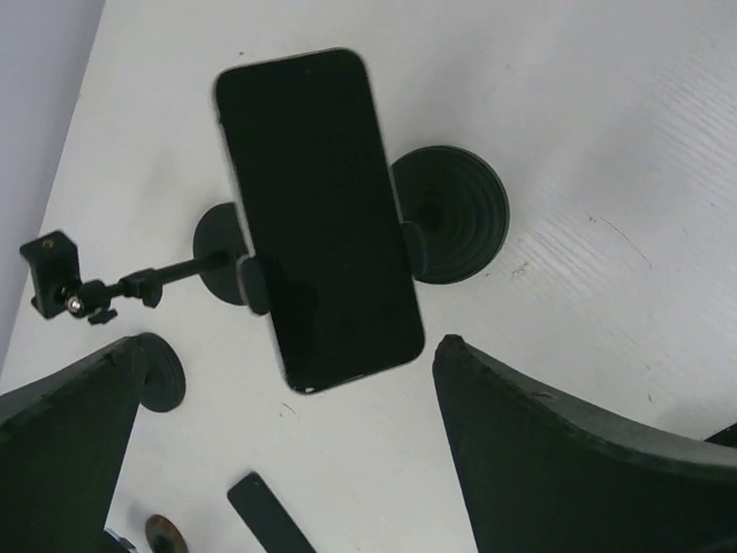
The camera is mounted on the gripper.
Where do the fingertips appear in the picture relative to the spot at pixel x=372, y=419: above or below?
above
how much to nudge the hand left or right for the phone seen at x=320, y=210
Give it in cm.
right 1.3 centimeters
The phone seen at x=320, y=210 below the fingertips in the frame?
no
